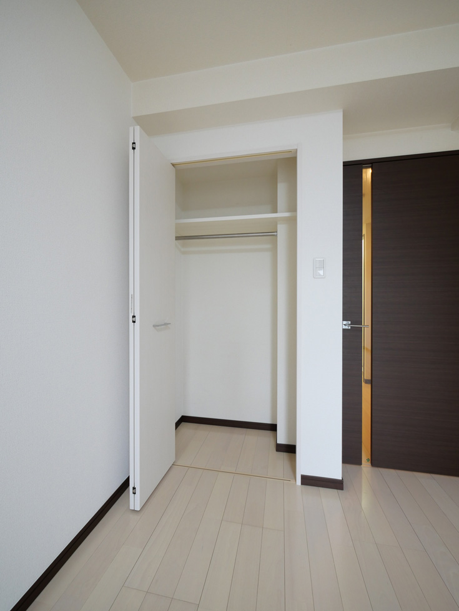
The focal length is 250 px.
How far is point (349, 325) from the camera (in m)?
1.591
